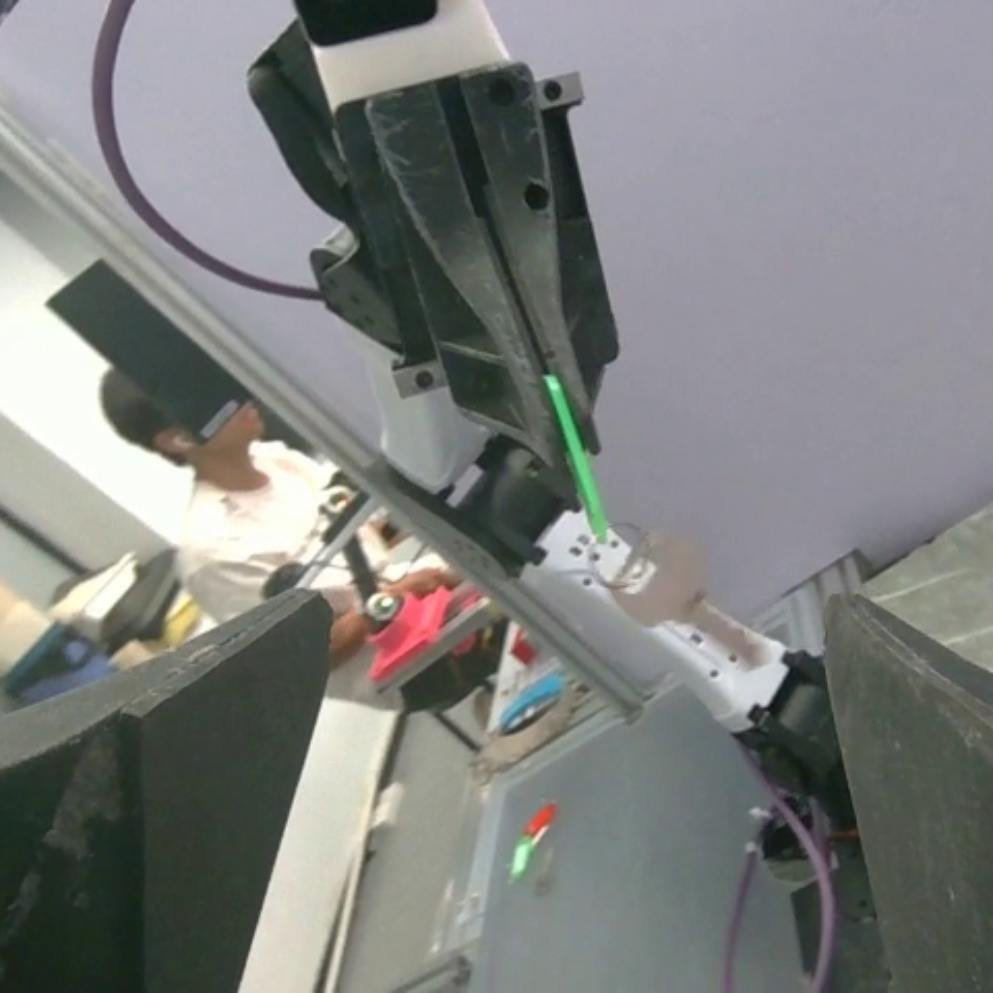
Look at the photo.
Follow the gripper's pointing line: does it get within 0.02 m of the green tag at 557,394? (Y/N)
N

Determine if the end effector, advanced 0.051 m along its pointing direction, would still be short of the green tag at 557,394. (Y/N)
Y

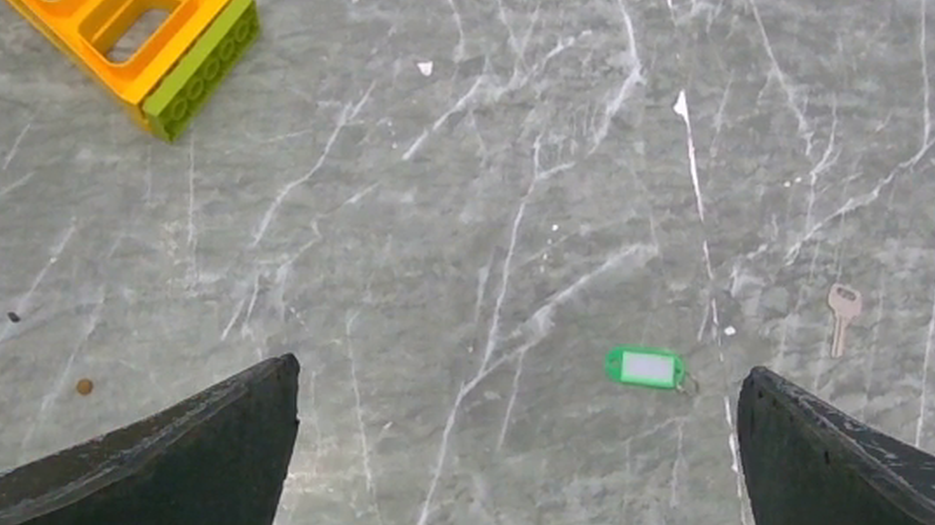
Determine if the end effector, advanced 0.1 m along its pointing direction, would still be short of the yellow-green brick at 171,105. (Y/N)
Y

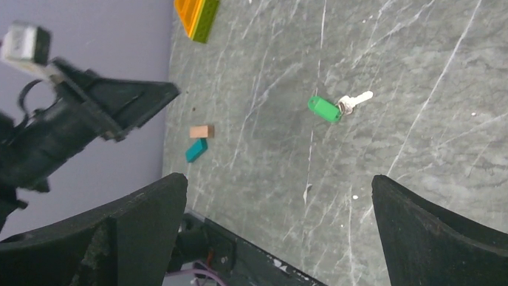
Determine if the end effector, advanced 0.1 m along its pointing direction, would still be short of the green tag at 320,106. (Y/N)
Y

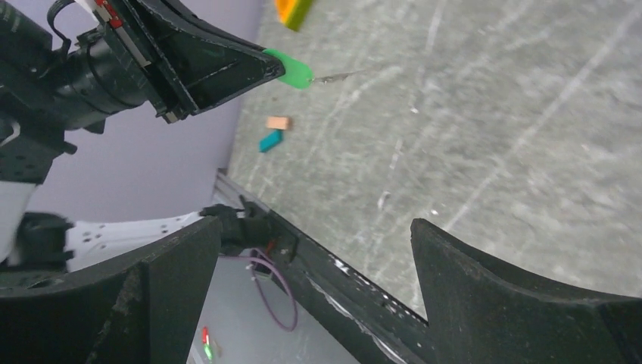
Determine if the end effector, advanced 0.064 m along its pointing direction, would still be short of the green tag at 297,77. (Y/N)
Y

